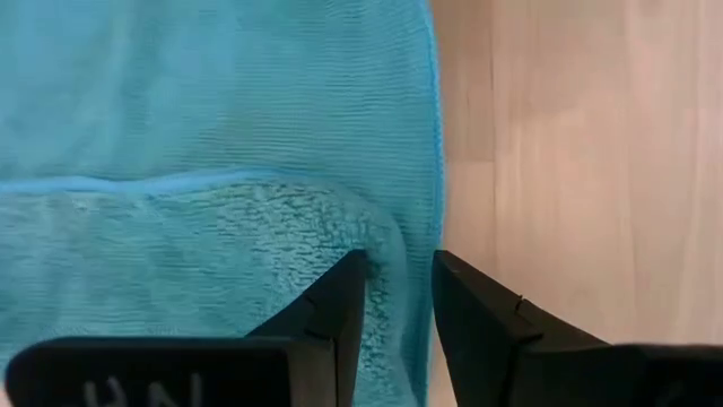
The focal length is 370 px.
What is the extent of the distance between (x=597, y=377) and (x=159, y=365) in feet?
0.15

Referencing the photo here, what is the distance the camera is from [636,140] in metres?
0.13

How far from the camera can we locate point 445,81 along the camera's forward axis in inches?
5.48

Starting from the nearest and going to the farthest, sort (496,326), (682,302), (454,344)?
(496,326), (454,344), (682,302)

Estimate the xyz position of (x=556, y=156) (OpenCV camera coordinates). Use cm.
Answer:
(6.9, -1.8, 13.2)

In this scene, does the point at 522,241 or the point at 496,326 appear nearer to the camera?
the point at 496,326

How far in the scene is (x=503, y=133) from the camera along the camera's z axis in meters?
0.14

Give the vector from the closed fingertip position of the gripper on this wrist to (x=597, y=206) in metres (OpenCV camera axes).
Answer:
(0.072, -0.019, 0.019)

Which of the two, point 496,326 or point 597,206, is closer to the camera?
point 496,326

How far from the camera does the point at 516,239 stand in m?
0.13

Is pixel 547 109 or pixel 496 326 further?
pixel 547 109

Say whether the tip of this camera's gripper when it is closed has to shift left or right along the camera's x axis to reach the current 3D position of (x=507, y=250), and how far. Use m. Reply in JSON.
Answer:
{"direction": "right", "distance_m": 0.041}

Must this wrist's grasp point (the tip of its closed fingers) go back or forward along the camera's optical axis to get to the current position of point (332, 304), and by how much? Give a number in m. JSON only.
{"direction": "back", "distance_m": 0.039}

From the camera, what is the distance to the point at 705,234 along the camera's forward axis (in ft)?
0.40

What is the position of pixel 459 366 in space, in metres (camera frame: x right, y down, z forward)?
(0.022, 0.036, 0.083)

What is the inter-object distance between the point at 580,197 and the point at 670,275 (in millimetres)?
39

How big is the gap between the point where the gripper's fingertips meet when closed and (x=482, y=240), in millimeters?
40

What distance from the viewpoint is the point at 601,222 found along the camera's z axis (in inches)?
5.02

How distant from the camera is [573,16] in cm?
13.6

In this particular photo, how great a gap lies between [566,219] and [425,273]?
0.178ft

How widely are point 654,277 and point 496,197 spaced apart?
0.193 feet

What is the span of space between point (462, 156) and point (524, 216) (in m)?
0.03

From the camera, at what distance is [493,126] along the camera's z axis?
0.14 metres

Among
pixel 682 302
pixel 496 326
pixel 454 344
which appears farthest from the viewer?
pixel 682 302

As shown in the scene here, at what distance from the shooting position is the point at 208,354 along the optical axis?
3.4 cm

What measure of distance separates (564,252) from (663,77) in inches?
2.85

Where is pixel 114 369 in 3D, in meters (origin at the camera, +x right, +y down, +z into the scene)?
(-0.024, 0.015, 0.034)
